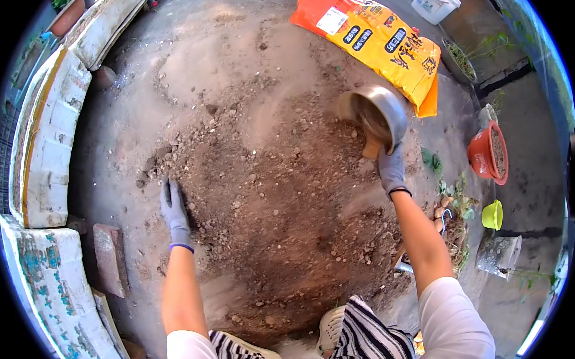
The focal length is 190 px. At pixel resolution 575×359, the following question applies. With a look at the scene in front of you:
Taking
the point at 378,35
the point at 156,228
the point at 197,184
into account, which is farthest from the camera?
the point at 378,35

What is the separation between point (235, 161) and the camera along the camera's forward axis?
49.1 centimetres

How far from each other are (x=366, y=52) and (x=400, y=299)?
35.95 inches

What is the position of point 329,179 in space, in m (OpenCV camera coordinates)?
(0.106, 0.001, 0.487)

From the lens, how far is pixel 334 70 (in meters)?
0.570

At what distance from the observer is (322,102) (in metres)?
0.555

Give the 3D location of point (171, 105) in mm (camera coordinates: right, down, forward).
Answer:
(-362, -229, 494)

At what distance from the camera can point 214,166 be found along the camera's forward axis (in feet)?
1.465

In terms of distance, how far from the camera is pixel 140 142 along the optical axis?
0.469 meters

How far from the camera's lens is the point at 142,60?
1.634ft

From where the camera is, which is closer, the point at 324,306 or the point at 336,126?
the point at 324,306

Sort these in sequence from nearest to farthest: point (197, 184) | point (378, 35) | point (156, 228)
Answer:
point (197, 184) < point (156, 228) < point (378, 35)

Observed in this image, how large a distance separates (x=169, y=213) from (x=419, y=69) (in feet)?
2.964

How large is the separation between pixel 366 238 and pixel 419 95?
0.527 metres

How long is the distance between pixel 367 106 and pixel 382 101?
0.524 ft

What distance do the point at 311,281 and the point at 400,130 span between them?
16.56 inches

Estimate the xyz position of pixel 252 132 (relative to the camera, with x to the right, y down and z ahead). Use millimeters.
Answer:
(-101, -136, 539)

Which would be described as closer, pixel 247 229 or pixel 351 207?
pixel 247 229

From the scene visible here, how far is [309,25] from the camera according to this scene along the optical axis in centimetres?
53.9

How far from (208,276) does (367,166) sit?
568 millimetres

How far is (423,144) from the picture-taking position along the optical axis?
0.602 meters

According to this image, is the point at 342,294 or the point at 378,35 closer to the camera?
the point at 342,294

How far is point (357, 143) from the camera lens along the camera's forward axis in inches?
20.49
